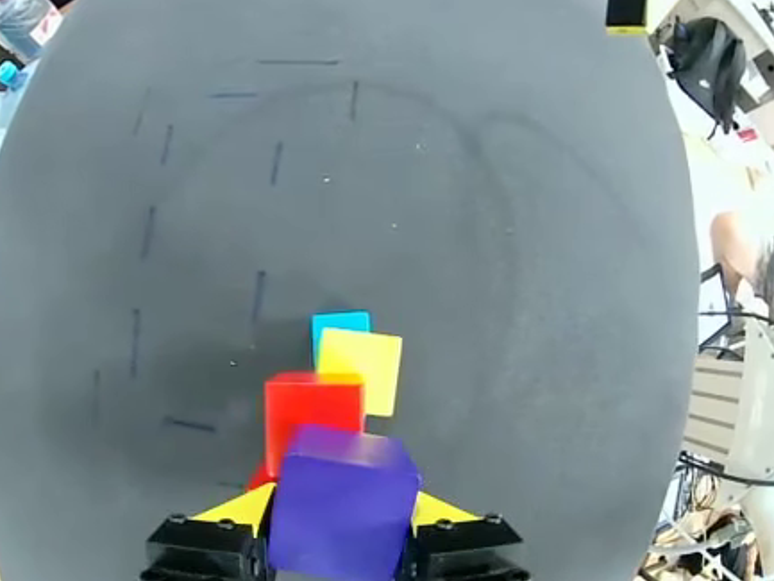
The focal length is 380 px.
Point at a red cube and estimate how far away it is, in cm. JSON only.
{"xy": [299, 395], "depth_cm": 11.0}
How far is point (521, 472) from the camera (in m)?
0.231
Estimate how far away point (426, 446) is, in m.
0.230
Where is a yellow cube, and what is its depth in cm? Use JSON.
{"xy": [365, 354], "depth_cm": 13.9}
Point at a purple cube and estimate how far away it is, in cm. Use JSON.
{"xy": [349, 485], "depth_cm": 7.6}
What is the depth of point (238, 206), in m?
0.225
